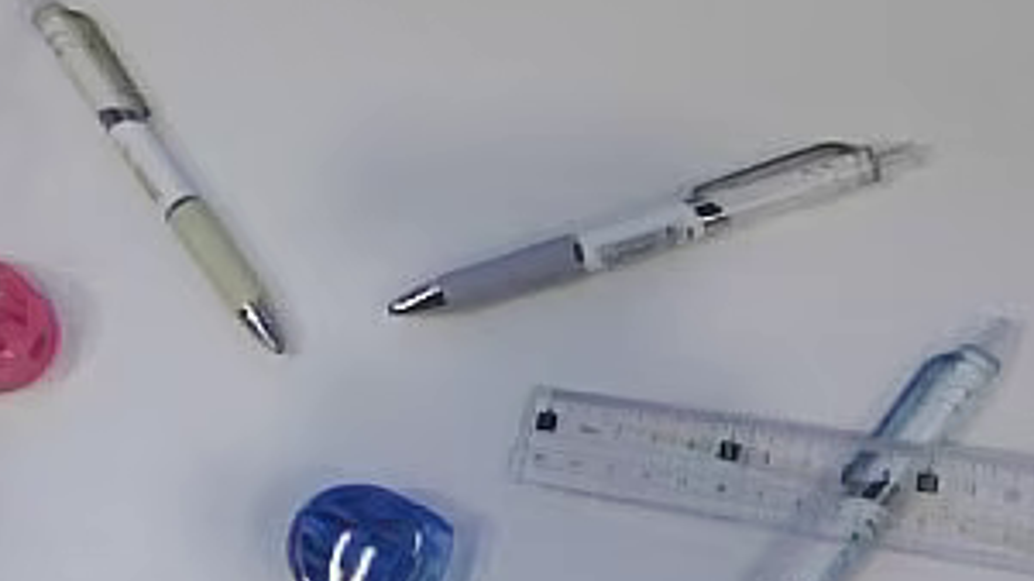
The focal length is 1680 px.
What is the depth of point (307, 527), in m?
0.439
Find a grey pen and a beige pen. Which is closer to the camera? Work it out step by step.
Grey pen: pixel (815, 173), depth ≈ 45.8 cm
Beige pen: pixel (73, 36), depth ≈ 51.2 cm
Depths: 45.8 < 51.2
Answer: grey pen
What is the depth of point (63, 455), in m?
0.480
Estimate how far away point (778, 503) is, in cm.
43.5
